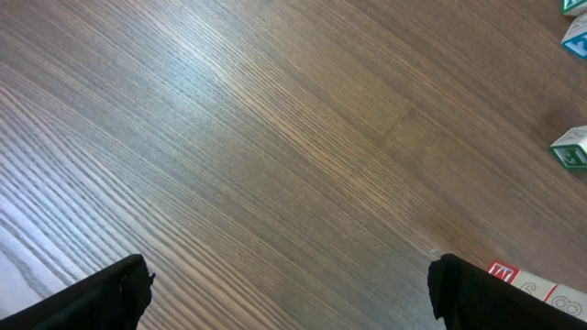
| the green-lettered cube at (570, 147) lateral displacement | right by 25.3 cm |
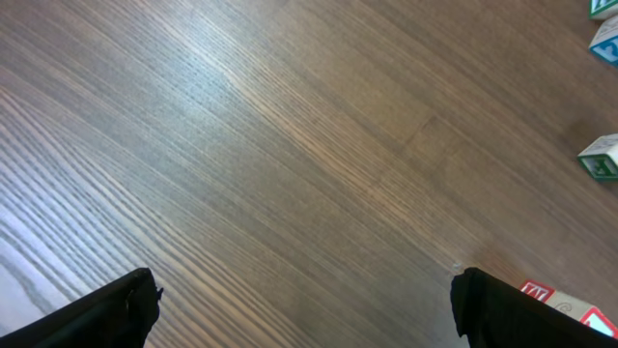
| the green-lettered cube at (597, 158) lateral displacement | right by 25.5 cm |
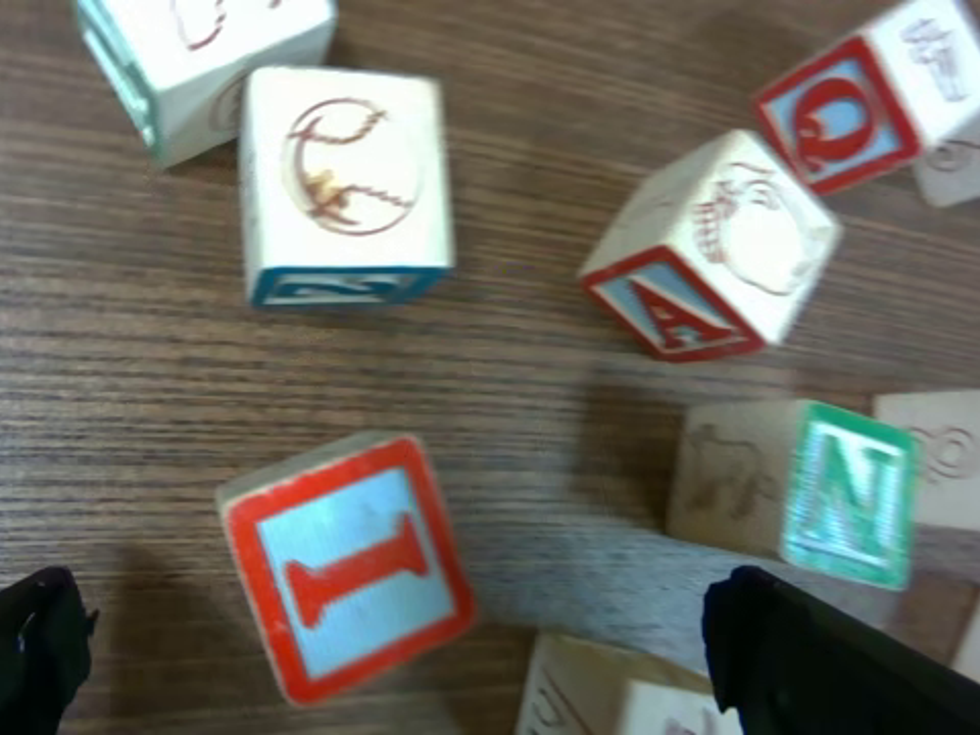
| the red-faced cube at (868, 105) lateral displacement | right by 10.0 cm |
